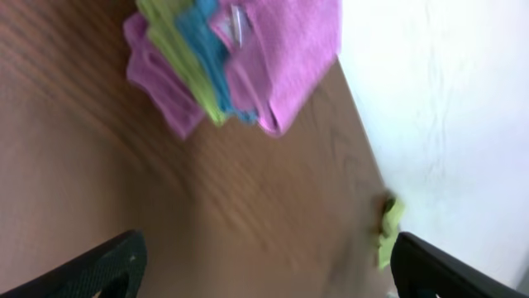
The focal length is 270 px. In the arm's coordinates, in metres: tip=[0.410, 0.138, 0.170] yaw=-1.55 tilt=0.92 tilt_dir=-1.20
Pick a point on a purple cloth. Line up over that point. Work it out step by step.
Purple cloth: pixel (276, 69)
Going straight down, the gripper lands at: (85, 163)
Offset right in the image: about 0.082 m
Offset up in the image: about 0.071 m
Image right, in the arm's axes = (cos(yaw), sin(yaw)) = (cos(-1.55), sin(-1.55)) = (0.021, -1.000)
Image up, in the arm's axes = (-sin(yaw), cos(yaw)) = (1.000, 0.021)
Move = offset right * image right + offset up * image up = 0.082 * (0.021, -1.000) + 0.071 * (1.000, 0.021) = (0.073, -0.081) m
Goal = tip + move = (0.410, 0.138) + (0.073, -0.081) = (0.483, 0.057) m
Length of the move = sqrt(0.073^2 + (-0.081)^2) = 0.109 m
Lined up before the move (within 0.02 m)? 0.109 >= 0.02, so no
